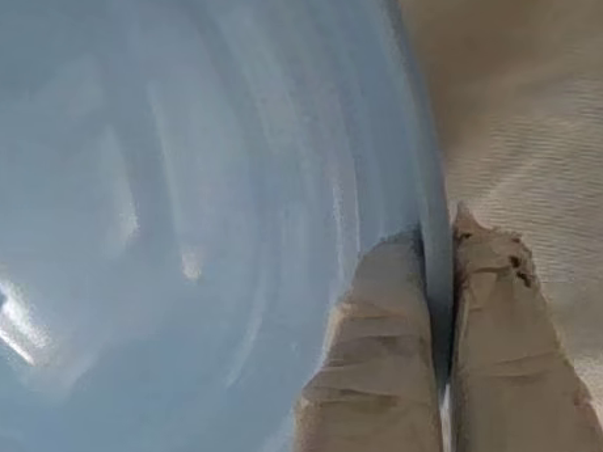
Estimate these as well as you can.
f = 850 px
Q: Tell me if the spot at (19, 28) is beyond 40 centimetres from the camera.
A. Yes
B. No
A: B. No
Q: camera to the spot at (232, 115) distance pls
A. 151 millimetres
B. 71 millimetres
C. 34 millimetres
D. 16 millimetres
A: A. 151 millimetres
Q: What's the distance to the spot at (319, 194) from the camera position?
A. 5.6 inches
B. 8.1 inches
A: A. 5.6 inches
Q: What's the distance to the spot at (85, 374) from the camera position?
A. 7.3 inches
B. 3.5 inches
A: A. 7.3 inches
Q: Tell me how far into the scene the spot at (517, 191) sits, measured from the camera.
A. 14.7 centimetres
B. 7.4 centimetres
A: A. 14.7 centimetres
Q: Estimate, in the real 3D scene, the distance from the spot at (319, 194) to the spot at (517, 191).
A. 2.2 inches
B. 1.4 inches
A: B. 1.4 inches
